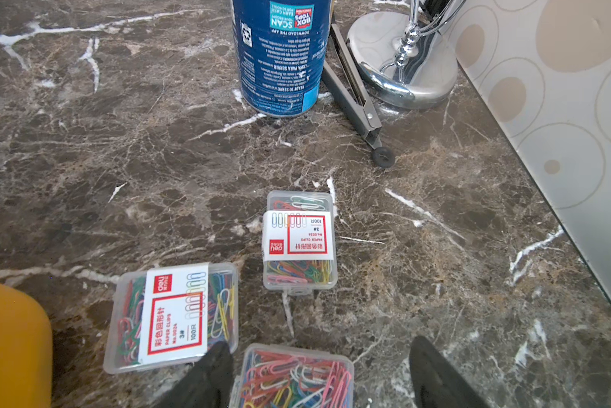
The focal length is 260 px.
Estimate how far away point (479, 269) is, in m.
0.231
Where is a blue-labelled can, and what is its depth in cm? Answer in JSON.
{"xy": [282, 9], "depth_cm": 17.8}
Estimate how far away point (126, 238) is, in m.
0.189
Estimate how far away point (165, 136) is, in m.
0.229
